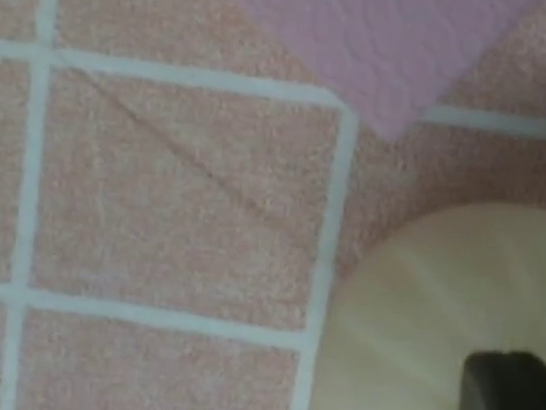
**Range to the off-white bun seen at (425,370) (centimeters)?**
Around 14.3 centimeters.

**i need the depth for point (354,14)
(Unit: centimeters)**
Around 13.2 centimeters.

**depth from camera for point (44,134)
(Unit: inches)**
Around 7.0 inches.

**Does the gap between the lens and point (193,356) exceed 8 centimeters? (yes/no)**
Yes.

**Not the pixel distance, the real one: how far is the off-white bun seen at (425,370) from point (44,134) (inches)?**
Around 3.0 inches.

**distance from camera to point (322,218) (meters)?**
Around 0.175 meters.

